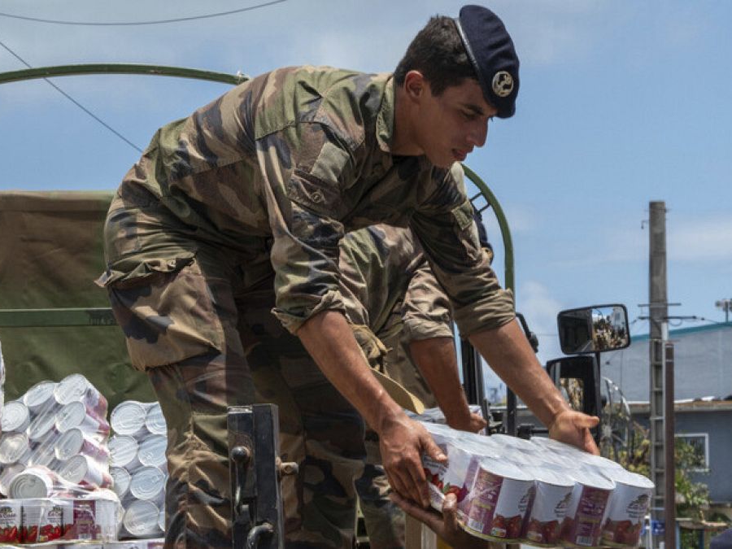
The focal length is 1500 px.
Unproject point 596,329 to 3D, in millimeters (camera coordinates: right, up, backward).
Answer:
(972, -233, -6314)

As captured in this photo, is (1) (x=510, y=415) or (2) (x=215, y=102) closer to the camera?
(2) (x=215, y=102)

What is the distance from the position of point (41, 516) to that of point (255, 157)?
2.47m

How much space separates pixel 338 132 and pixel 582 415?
1.12 m

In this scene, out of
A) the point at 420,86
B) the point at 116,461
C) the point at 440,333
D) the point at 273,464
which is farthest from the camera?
the point at 116,461

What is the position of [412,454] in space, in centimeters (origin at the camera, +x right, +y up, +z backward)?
(11, -41, -338)

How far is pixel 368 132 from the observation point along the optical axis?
381cm

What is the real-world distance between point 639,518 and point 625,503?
0.18 feet

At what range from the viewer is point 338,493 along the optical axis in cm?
432

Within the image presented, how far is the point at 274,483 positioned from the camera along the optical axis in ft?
10.3

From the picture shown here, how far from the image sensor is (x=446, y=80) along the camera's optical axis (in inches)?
146

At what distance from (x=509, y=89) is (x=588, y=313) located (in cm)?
281

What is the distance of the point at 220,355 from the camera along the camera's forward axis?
12.5ft

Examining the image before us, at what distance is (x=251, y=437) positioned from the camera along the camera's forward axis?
124 inches

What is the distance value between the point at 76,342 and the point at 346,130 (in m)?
4.34

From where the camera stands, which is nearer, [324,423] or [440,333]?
[324,423]

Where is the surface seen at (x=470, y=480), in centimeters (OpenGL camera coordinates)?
(23, -45, -324)

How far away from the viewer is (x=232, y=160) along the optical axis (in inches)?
154

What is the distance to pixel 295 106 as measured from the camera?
379 centimetres

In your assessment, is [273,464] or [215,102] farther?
[215,102]

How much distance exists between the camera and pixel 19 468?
6290 mm

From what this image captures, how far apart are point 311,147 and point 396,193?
1.49ft

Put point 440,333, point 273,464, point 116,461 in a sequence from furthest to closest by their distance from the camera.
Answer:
point 116,461 > point 440,333 > point 273,464
